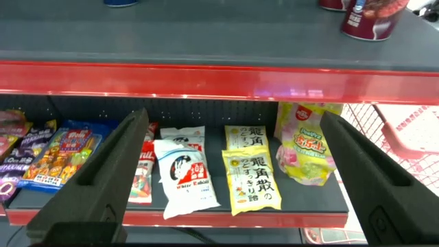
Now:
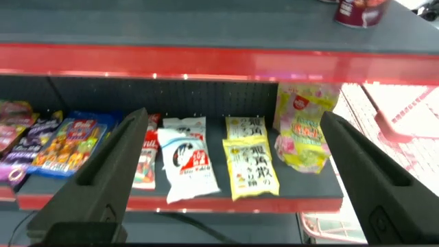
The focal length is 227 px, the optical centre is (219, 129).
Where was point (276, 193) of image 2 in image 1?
[278, 208]
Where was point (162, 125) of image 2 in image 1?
[159, 136]
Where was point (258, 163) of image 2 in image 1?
[259, 176]
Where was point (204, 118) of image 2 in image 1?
[202, 127]
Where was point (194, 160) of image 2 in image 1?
[192, 174]
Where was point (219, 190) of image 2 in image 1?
[218, 205]
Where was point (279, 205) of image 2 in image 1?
[282, 220]
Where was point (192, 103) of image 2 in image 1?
[190, 111]
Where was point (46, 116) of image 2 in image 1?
[40, 125]
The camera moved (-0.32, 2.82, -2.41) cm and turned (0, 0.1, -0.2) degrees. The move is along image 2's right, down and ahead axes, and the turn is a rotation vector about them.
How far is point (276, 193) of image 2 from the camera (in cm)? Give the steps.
Same point in image 1: (278, 208)
Lens distortion: small
Without the rotation = (278, 208) rotated by (0, -0.1, 0.2) degrees = (277, 208)
Parallax in y = 208 − 193 = 15 px
Pixels from centre = 208 − 129 = 79 px
Depth = (focal length × move down − pixels from centre × move ahead) ÷ parallax = (227 × 2.82 − 79 × (-2.41)) ÷ 15 = (640.14 − (-190.39)) ÷ 15 = 830.53 ÷ 15 = 55.4 cm
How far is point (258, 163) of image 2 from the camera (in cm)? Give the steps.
Same point in image 1: (259, 176)
Lens distortion: small
Without the rotation = (259, 176) rotated by (0, -0.1, 0.2) degrees = (258, 176)
Parallax in y = 176 − 163 = 13 px
Pixels from centre = 176 − 129 = 47 px
Depth = (focal length × move down − pixels from centre × move ahead) ÷ parallax = (227 × 2.82 − 47 × (-2.41)) ÷ 13 = (640.14 − (-113.27)) ÷ 13 = 753.41 ÷ 13 = 58.0 cm
